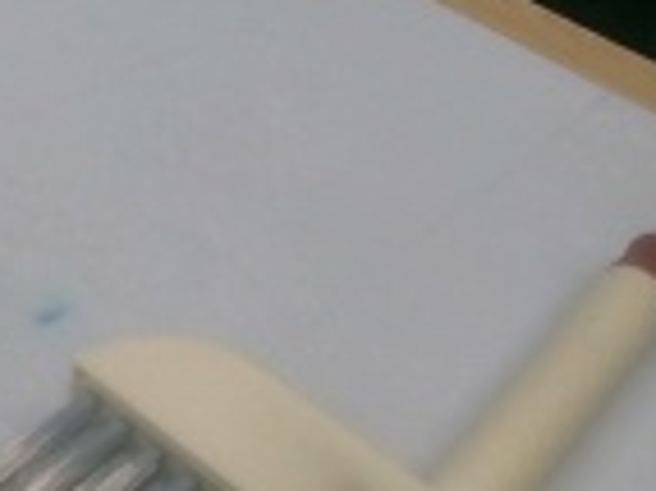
Q: How far from the camera would you say the spot at pixel <309, 273> is?
1: 288 mm
2: 174 mm
3: 477 mm
A: 1
Q: How far back from the lens is the spot at pixel <529, 488>?
1: 1013 mm
2: 235 mm
3: 488 mm
A: 2
Q: the depth at the spot at pixel <240, 139>?
1: 705 mm
2: 333 mm
A: 2
